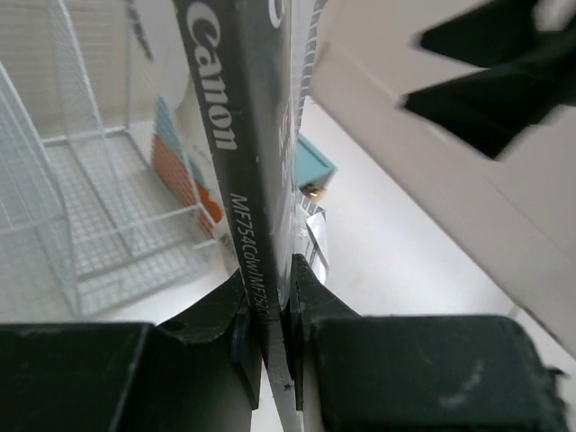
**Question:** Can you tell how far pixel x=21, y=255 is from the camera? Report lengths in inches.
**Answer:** about 17.3in

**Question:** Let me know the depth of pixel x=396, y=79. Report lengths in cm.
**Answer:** about 76.9cm

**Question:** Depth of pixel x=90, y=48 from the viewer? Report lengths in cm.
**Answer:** about 50.0cm

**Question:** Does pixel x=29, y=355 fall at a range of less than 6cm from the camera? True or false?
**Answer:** true

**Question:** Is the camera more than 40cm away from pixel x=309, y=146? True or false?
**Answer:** true

